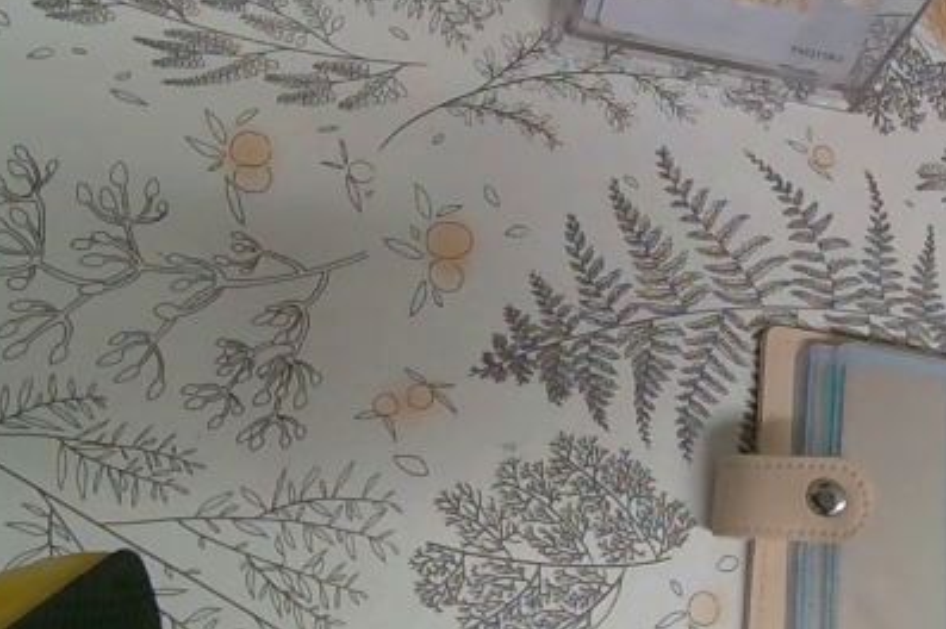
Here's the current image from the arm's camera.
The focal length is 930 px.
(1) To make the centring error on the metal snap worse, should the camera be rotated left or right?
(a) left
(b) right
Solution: a
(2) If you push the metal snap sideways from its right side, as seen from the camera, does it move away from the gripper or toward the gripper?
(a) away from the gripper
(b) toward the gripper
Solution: b
